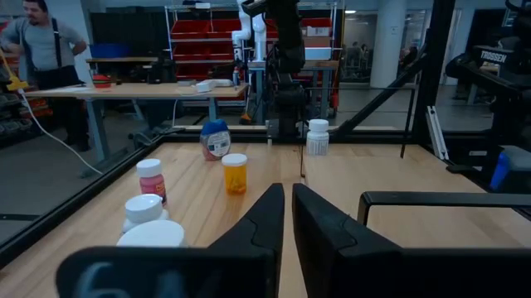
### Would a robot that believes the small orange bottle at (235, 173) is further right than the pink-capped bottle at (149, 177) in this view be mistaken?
no

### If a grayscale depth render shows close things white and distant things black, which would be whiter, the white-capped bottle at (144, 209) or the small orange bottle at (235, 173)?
the white-capped bottle

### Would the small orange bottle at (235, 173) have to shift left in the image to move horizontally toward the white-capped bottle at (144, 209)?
yes

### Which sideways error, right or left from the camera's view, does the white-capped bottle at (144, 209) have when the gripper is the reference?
left

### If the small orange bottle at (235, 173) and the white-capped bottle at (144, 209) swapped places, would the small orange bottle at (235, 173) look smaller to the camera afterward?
no

